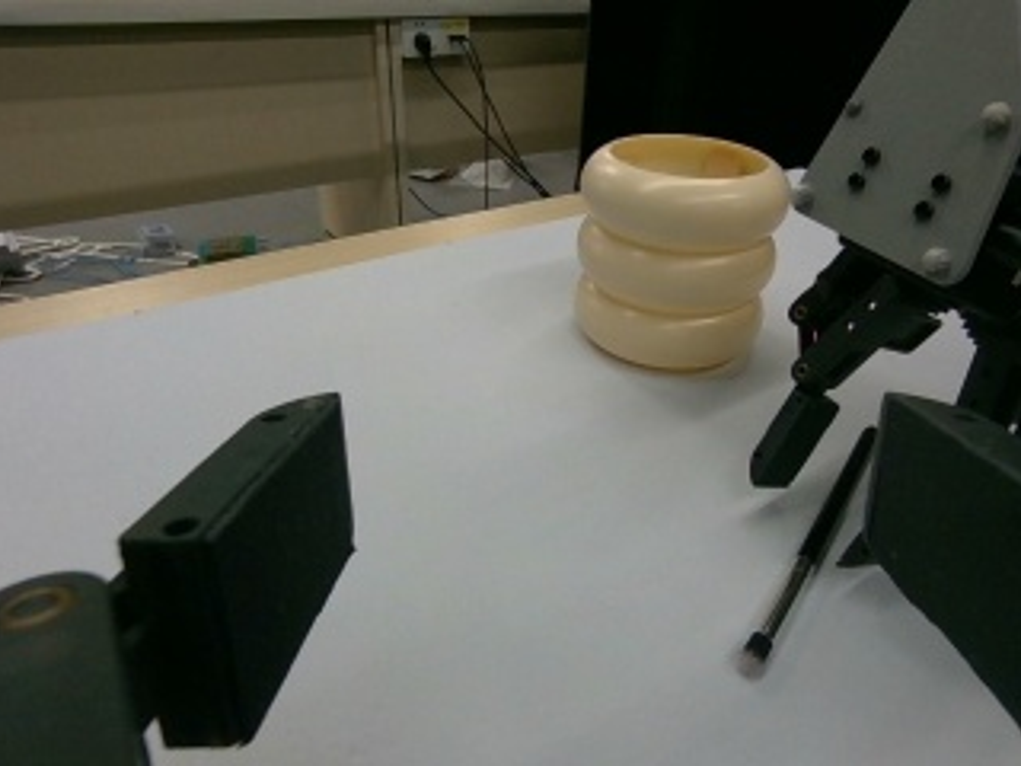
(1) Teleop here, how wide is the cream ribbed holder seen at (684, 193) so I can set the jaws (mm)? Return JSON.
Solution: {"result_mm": 94}
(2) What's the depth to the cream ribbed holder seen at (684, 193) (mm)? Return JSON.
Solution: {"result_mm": 303}
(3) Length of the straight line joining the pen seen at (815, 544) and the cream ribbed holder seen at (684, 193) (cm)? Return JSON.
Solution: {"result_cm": 15.6}
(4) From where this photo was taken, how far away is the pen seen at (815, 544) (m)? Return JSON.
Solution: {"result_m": 0.253}
